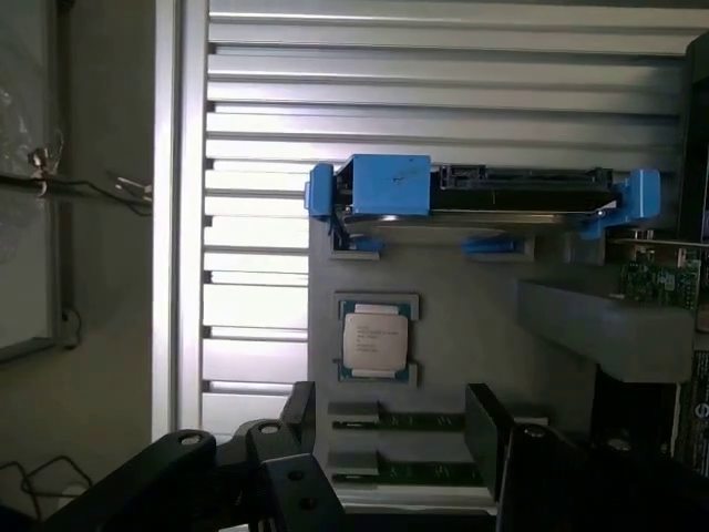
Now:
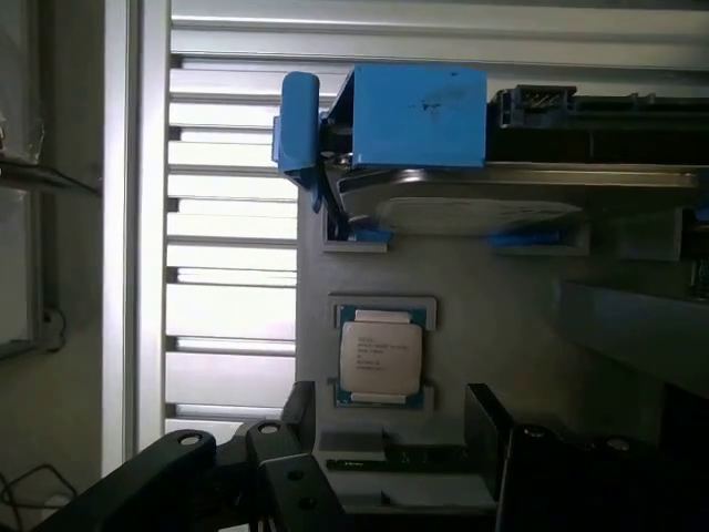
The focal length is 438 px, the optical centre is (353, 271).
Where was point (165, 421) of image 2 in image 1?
[202, 395]
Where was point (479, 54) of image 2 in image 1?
[453, 100]
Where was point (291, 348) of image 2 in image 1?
[304, 335]
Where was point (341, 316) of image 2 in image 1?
[344, 309]
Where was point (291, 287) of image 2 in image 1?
[304, 286]
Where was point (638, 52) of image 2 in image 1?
[579, 98]
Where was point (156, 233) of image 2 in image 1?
[195, 244]
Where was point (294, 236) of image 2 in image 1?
[306, 246]
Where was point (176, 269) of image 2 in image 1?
[210, 272]
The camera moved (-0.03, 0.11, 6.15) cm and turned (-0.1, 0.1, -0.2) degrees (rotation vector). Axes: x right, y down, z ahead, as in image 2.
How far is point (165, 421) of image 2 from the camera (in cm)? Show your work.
Same point in image 1: (202, 395)
Lens distortion: small
With the camera's turn undone = (202, 395) rotated by (0.1, -0.1, 0.2) degrees = (201, 394)
Shift in x = 201 − 165 = 36 px
Pixels from centre = 201 − 353 = -152 px
Depth = (focal length × move right − pixels from centre × move ahead) / shift = (438 × (-0.03) − (-152) × 6.15) / 36 = (-13.14 − (-934.8)) / 36 = 921.66 / 36 = 25.6 cm
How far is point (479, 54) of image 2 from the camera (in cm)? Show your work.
Same point in image 1: (453, 100)
Lens distortion: small
With the camera's turn undone = (453, 100) rotated by (0.1, -0.1, 0.2) degrees = (453, 100)
Shift in y = 100 − 54 = 46 px
Pixels from centre = 100 − 271 = -171 px
Depth = (focal length × move down − pixels from centre × move ahead) / shift = (438 × 0.11 − (-171) × 6.15) / 46 = (48.18 − (-1051.65)) / 46 = 1099.83 / 46 = 23.9 cm
